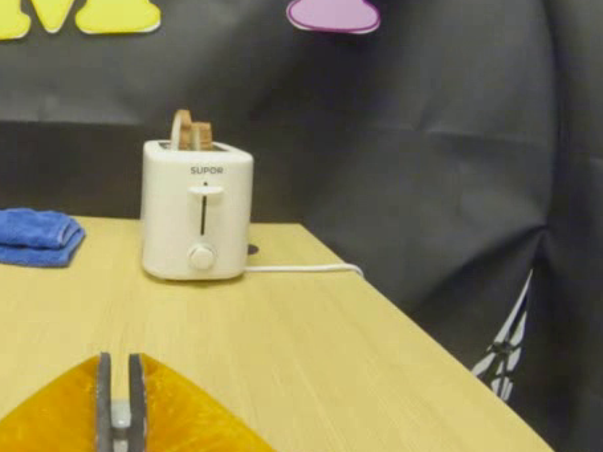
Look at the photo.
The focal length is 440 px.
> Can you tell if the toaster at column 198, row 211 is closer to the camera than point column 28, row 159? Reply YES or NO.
YES
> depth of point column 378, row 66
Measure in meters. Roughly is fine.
0.64 meters
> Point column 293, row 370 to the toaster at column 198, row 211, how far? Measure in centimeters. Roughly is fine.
22 centimeters
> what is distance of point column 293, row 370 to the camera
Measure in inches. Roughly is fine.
13 inches
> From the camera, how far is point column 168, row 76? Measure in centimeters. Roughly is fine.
60 centimeters
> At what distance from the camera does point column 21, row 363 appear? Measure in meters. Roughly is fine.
0.26 meters
